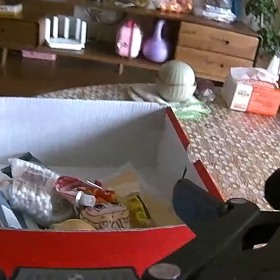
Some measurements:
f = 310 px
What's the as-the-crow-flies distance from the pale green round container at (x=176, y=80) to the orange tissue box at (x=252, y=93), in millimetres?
~196 mm
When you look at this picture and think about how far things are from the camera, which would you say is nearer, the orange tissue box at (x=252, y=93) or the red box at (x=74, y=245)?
The red box
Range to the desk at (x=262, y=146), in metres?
~0.595 m
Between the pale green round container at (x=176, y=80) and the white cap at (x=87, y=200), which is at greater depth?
The pale green round container
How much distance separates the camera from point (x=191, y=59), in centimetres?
~176.7 cm
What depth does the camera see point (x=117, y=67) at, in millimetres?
~2096 mm
